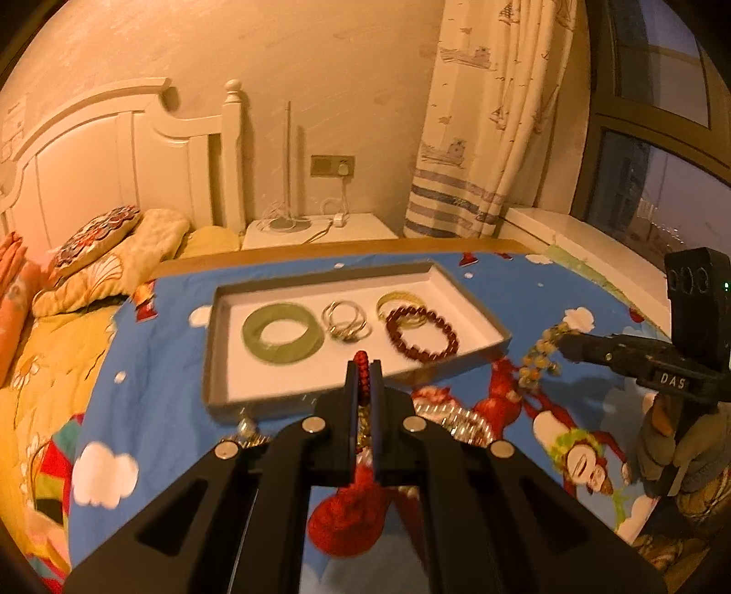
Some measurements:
What's the camera depth reading for the spot at (x=169, y=380)? No need to be exact.
Answer:
8 inches.
How far away from the viewer does the spot at (x=503, y=131) sit? No need to be exact.
Answer:
24 inches.
Distance of the spot at (x=460, y=130) from the lens? No need to be exact.
Answer:
29 inches.
what depth is the spot at (x=413, y=125) at
No need to be exact.
Answer:
39 inches.
